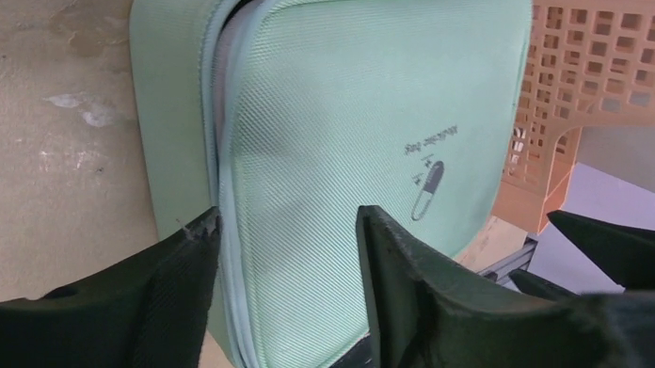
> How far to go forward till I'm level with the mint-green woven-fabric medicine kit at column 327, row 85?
Projected onto the approach axis, the distance from the fingertips to the mint-green woven-fabric medicine kit at column 327, row 85 comes to 5.5 centimetres.
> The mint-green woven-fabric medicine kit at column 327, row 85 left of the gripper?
no
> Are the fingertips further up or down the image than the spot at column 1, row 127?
The fingertips are further down in the image.
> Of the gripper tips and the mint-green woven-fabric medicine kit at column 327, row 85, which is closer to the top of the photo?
The mint-green woven-fabric medicine kit at column 327, row 85 is closer to the top edge than the gripper tips.
